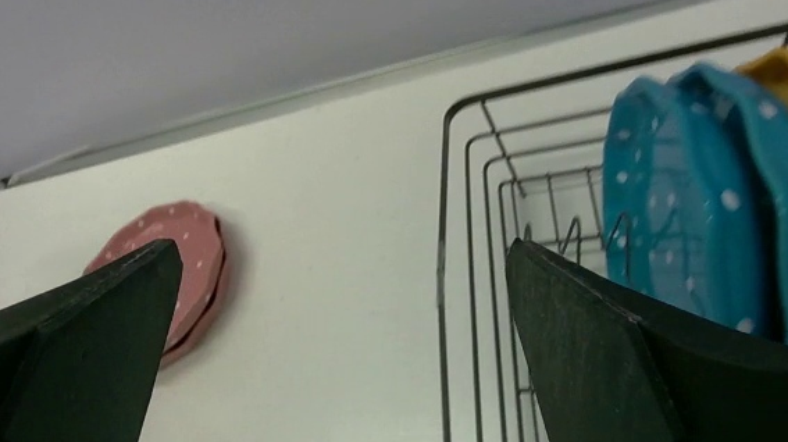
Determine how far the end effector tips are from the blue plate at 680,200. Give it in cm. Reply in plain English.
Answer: The blue plate at 680,200 sits 18.0 cm from the gripper's fingertips.
